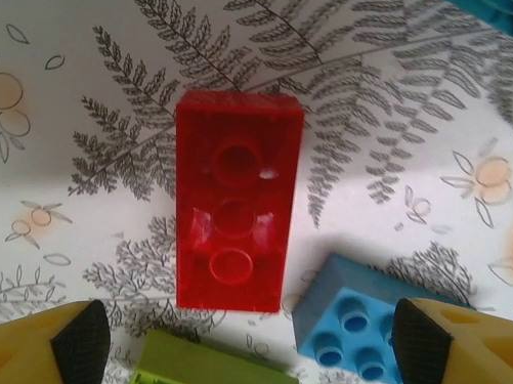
> Suppose the upside-down red lego located at (238, 201) stays put and the blue lego located at (362, 315) gets nudged toward it. Seen from the camera, does the blue lego located at (362, 315) slide right or left? Answer in JSON.
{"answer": "left"}
> A hand sweeping in sideways from the left side of the frame would come level with which one first, the blue lego located at (362, 315) or the upside-down red lego located at (238, 201)? Answer in JSON.
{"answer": "the upside-down red lego"}
